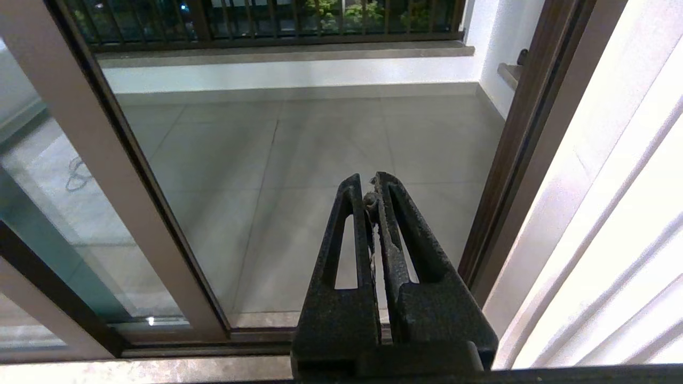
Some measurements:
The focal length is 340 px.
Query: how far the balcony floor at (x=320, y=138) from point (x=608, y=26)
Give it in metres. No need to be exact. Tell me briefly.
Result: Around 1.3 meters.
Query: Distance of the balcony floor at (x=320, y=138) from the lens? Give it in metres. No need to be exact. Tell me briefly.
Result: Estimated at 1.6 meters.
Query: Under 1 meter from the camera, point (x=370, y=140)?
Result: Nope.
